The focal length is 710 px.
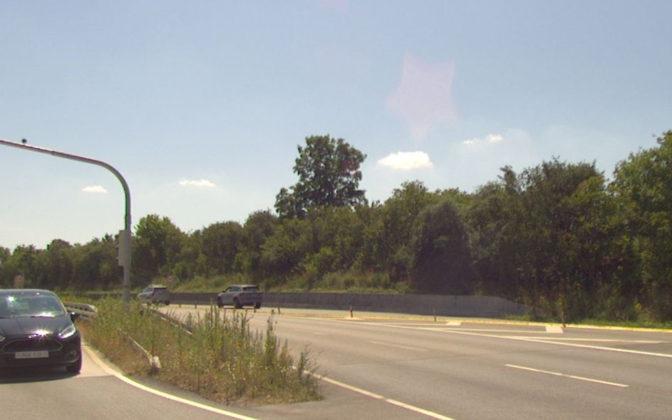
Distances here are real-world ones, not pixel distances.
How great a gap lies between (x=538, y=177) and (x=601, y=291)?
6.23 m

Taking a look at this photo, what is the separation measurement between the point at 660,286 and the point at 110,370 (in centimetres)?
2759

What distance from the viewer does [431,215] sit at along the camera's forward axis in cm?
4096

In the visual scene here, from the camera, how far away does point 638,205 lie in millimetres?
31654

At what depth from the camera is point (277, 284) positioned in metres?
54.2

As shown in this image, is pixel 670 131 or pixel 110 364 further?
pixel 670 131

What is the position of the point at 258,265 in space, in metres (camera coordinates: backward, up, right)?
(-60.71, -4.70, -6.57)

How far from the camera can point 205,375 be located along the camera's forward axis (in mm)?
10868

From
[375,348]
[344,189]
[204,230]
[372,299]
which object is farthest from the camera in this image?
[204,230]

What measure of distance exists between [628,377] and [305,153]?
178 ft

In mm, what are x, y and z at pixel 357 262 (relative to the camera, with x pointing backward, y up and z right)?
(-48145, -3521, 1525)

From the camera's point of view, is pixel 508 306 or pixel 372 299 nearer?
pixel 508 306

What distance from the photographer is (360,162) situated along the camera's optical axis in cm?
6436

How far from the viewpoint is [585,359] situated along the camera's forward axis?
13453 millimetres

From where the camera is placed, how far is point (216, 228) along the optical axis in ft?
228

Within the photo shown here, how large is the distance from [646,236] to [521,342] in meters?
20.5

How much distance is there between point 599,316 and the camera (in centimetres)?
3187

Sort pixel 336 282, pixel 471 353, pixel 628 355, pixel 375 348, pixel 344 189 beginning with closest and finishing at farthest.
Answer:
1. pixel 628 355
2. pixel 471 353
3. pixel 375 348
4. pixel 336 282
5. pixel 344 189

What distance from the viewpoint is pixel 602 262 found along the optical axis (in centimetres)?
3546

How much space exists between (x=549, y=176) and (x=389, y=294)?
450 inches

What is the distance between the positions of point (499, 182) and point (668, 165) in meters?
8.47

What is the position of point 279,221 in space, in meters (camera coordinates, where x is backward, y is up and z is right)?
(-60.45, -1.03, -4.71)

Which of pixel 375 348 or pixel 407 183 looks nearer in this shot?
pixel 375 348
